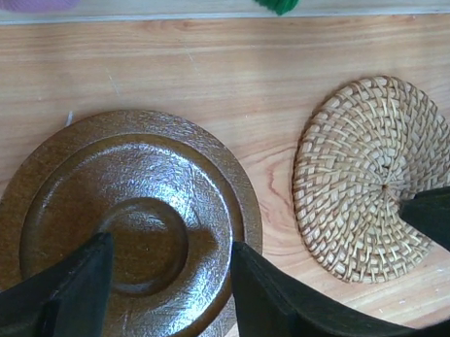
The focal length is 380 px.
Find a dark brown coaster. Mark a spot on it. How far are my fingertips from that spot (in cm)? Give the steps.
Where the fingertips would meet: at (169, 247), depth ~ 14.9 cm
Dark brown coaster: at (140, 176), depth ~ 15.2 cm
Forward = object depth - fingertip depth = 15.2 - 14.9 = 0.3 cm
Right of the fingertips ~ -1.2 cm
Down from the fingertips ~ -2.8 cm
Straight-line distance = sqrt(forward**2 + right**2 + down**2) = sqrt(0.3**2 + (-1.2)**2 + (-2.8)**2) = 3.1 cm
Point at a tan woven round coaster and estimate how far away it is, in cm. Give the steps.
Location: (375, 147)
Opposite edges: (333, 275), (408, 83)
Size in pixels = sqrt((408 - 333)**2 + (275 - 83)**2) = 206 px
True size ~ 10.9 cm
Depth = focal length * true size / size in pixels = 380 * 10.9 / 206 = 20.1 cm
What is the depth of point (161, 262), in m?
0.159
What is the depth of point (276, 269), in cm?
10.9
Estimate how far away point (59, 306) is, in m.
0.083
